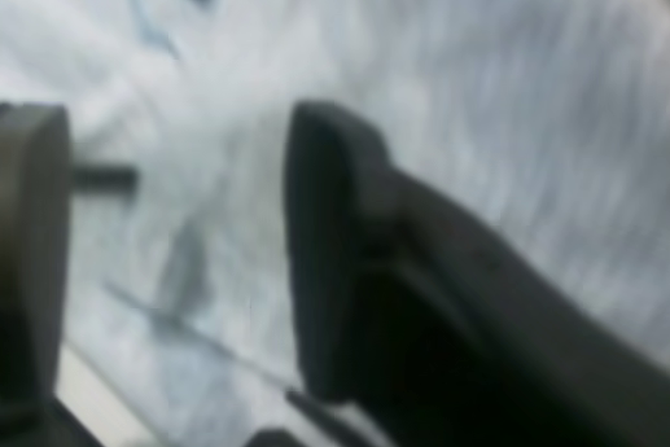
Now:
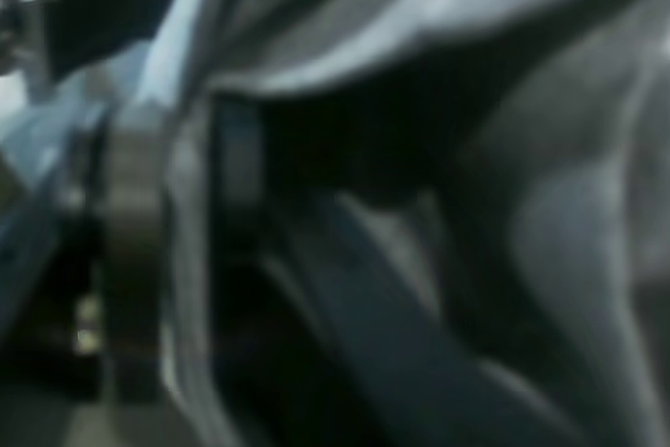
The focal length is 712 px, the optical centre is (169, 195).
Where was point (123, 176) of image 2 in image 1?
moved
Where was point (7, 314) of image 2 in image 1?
on the gripper
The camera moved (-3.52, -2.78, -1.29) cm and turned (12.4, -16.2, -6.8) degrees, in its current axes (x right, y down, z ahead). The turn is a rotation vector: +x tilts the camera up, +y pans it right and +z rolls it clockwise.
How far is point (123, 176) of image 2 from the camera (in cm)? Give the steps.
Same point in image 1: it moved, so can't triangulate
Depth by eye ≈ 9.2 cm
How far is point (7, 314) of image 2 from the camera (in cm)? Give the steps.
Same point in image 1: it moves with the camera, so can't triangulate
Depth by eye ≈ 7.3 cm
